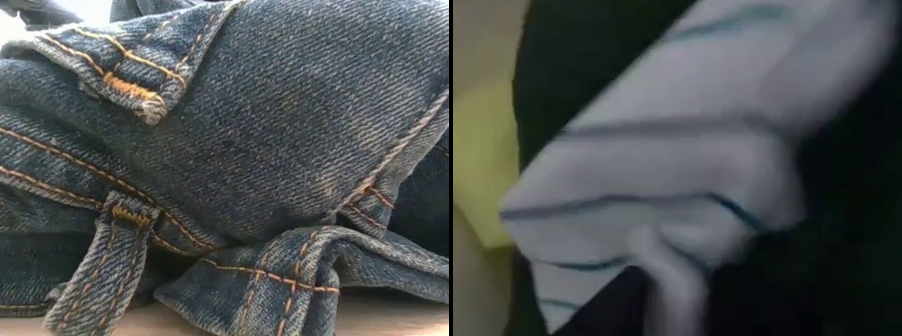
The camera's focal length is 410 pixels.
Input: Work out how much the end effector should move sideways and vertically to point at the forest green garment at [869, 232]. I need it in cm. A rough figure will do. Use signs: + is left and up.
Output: -5, 1
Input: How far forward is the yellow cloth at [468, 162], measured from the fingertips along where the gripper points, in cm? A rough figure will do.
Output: 9
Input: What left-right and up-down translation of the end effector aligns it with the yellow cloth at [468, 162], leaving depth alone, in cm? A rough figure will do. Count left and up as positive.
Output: 9, 1
